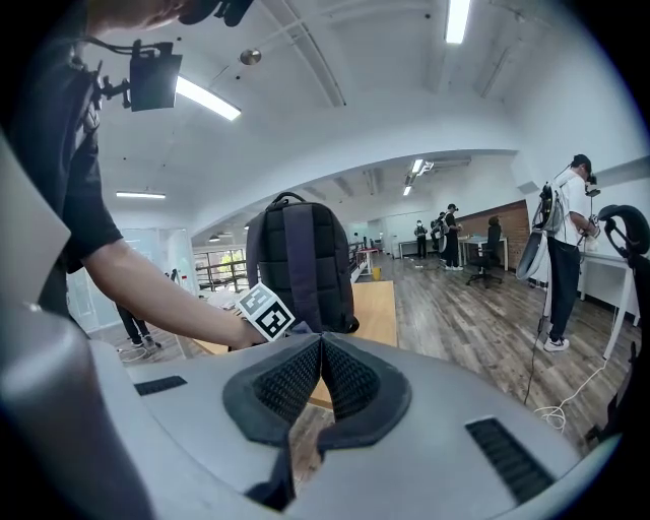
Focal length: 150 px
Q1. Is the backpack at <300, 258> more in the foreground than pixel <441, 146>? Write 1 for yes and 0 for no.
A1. 1

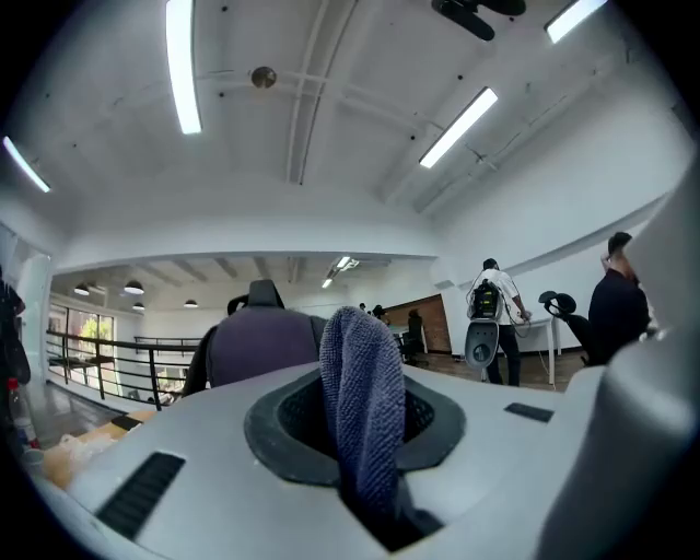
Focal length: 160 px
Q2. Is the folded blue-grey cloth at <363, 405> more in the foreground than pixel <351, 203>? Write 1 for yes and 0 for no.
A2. 1

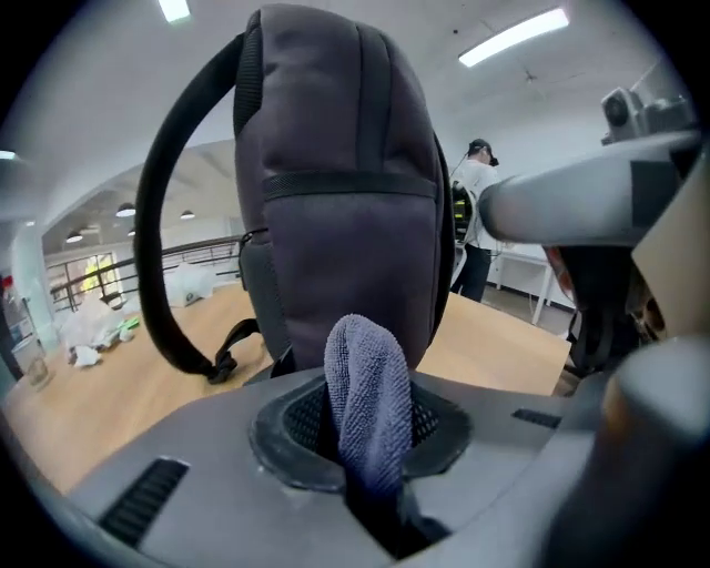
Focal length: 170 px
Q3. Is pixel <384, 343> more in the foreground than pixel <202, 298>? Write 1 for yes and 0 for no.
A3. 1

